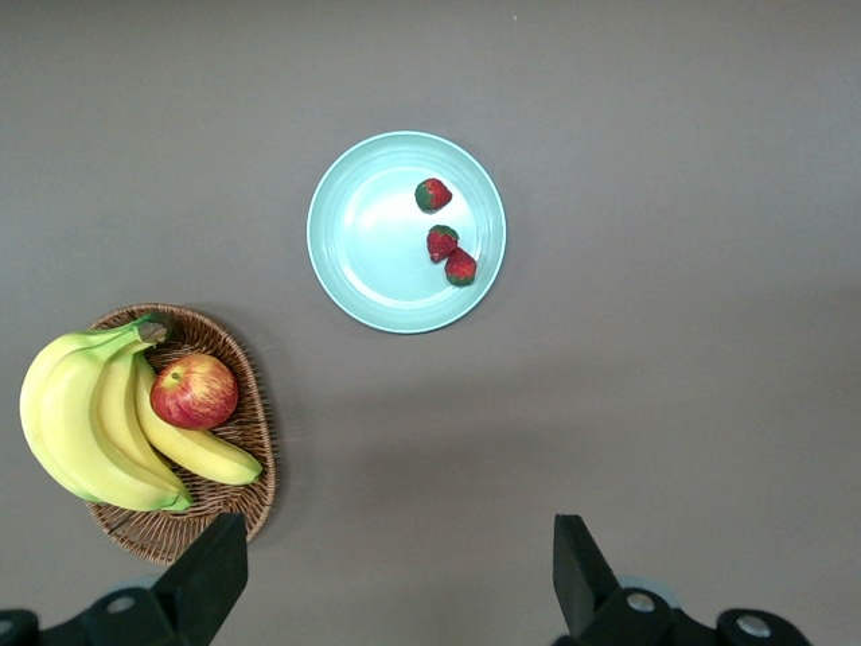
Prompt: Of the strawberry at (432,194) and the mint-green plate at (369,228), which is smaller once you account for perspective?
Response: The strawberry

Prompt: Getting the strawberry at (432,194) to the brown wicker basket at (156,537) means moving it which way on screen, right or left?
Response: Left

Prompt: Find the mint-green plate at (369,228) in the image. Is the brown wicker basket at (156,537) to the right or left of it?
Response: Left

